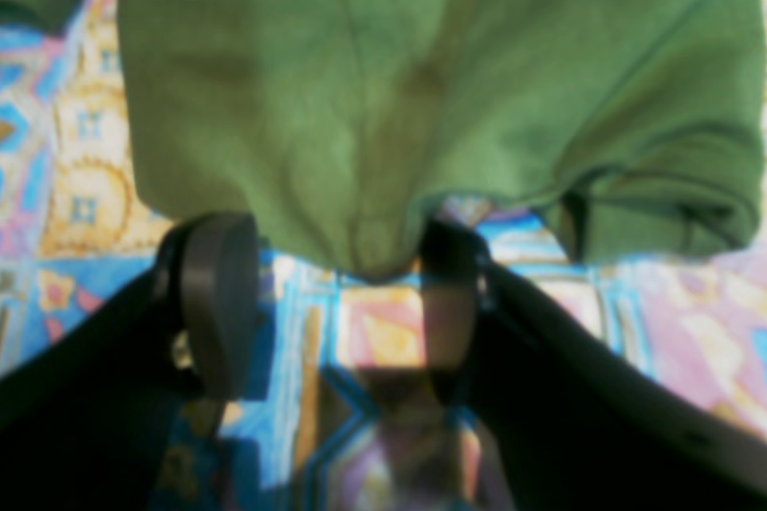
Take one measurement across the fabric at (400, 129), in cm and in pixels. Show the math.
Actual size ≈ 15.8 cm
Edges: (131, 129), (758, 129)
Size in the image = 758 - 131 = 627 px
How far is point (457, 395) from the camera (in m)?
0.093
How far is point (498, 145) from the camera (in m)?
0.092
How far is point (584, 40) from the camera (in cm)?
10.1
